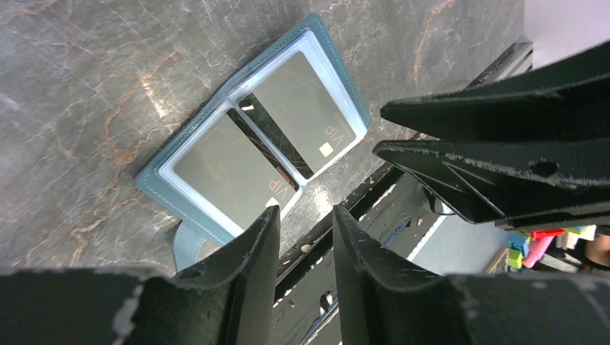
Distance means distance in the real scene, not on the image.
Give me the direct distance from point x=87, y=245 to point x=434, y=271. 452 millimetres
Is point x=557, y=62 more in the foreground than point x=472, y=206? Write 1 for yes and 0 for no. 1
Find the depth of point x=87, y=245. 168 millimetres
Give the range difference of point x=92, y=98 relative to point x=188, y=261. -53 millimetres
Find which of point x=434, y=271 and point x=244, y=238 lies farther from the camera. point x=434, y=271
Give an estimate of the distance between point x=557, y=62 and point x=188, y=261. 241 millimetres
